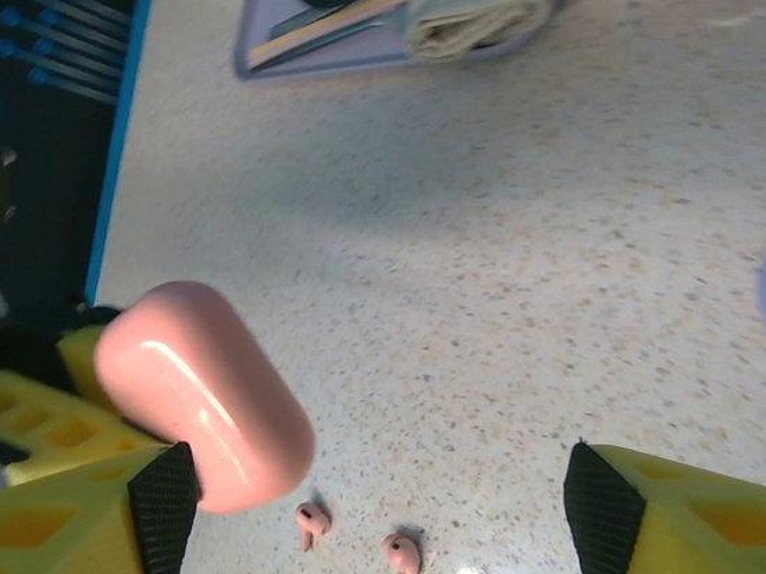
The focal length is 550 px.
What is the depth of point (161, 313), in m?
0.122
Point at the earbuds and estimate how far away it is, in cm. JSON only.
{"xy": [310, 524], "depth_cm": 33.1}
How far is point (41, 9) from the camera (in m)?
0.662
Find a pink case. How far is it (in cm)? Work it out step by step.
Pixel: (203, 391)
Edges: (134, 305), (278, 497)
Size in the image = √((278 - 134)² + (497 - 305)²) = 240 px
Real size ≈ 5.6 cm
Distance from the camera = focal length · real size / size in the image = 550 · 5.6 / 240 = 12.8 cm
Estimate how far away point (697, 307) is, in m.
0.211
